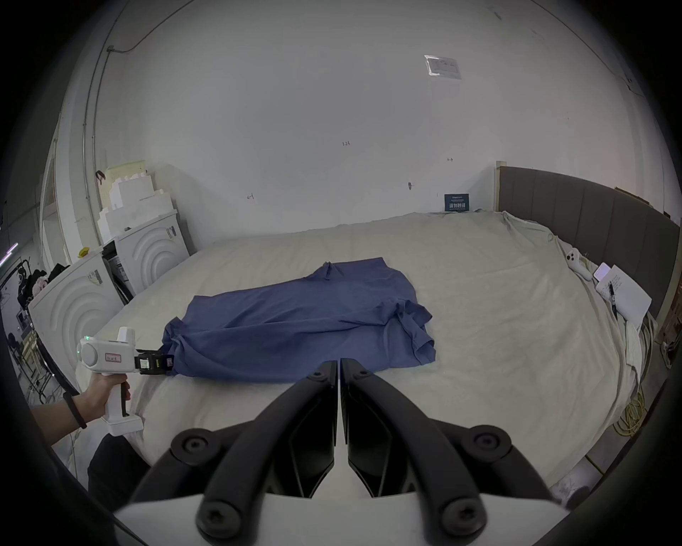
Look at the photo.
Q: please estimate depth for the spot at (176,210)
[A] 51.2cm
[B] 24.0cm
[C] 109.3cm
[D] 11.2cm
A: C
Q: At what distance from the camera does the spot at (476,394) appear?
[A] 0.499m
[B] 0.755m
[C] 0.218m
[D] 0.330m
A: C
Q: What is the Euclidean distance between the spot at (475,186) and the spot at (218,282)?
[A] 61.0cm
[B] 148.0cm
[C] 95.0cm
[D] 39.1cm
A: B
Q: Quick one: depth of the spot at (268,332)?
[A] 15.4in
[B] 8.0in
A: A
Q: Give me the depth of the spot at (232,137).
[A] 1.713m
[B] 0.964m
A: B
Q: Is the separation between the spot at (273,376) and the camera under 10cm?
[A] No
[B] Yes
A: A
